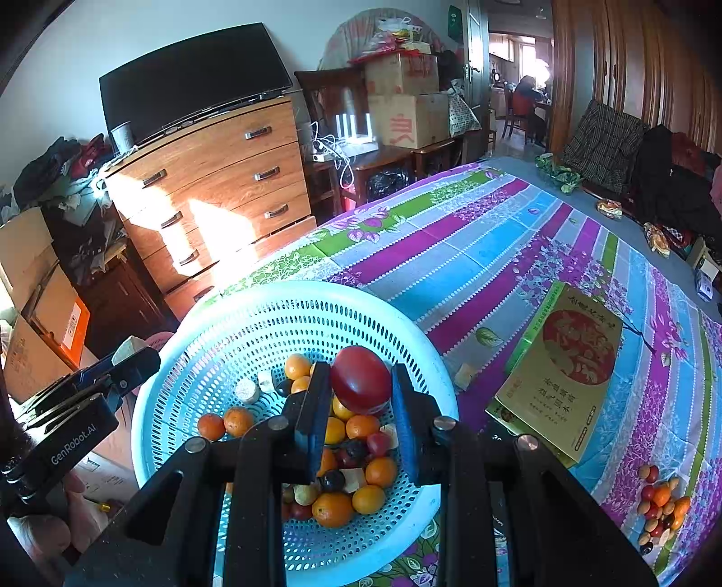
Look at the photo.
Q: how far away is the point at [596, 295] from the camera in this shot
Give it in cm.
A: about 45 cm
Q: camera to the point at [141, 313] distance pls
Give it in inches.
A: about 36 in
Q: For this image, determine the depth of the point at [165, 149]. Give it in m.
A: about 0.68 m
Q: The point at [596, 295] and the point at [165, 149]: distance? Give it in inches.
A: about 52 in
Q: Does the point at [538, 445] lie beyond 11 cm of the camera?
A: no
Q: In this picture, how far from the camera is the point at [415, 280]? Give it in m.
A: about 0.51 m
